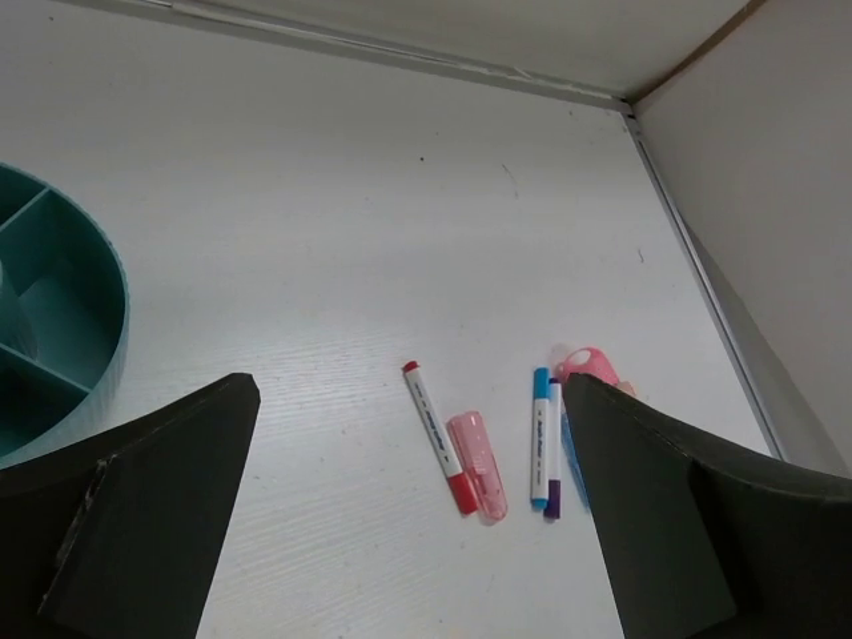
[INFO] Euclidean distance to the teal organiser bowl at <63, 285> from fingertips (centimetres): 25.6
[INFO] side offset from the gripper to the blue cap at <542, 376> (centimetres): right: 10.8
[INFO] remaining TCP advance to the blue cap at <542, 376> (centimetres): 18.0
